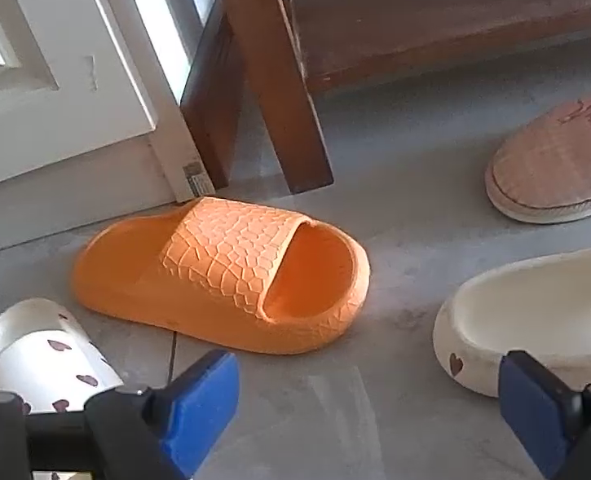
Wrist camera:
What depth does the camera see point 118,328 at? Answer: approximately 445 millimeters
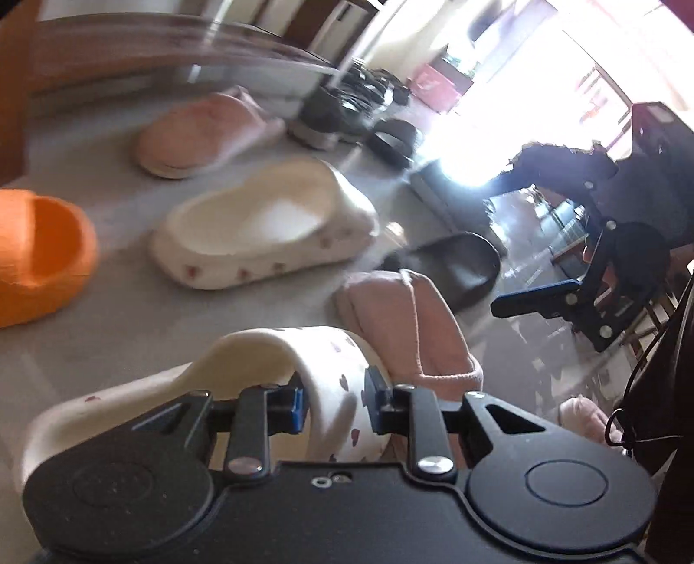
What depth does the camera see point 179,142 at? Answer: approximately 293 millimeters
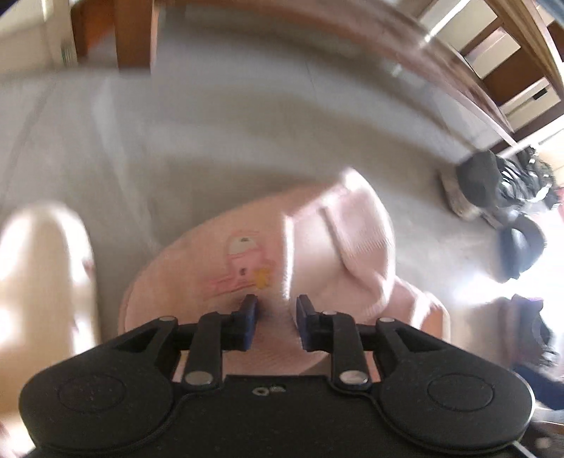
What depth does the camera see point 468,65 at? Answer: approximately 385 millimeters
